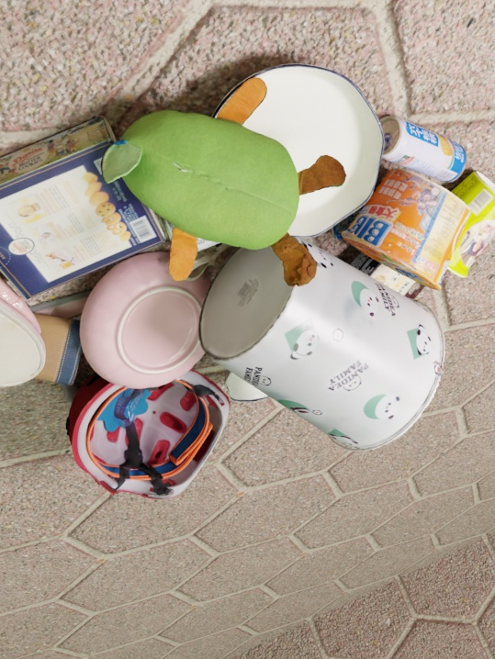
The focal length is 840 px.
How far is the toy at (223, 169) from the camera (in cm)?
87.8
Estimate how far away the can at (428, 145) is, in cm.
106.9
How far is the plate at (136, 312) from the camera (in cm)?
109.5
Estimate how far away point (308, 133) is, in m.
0.923
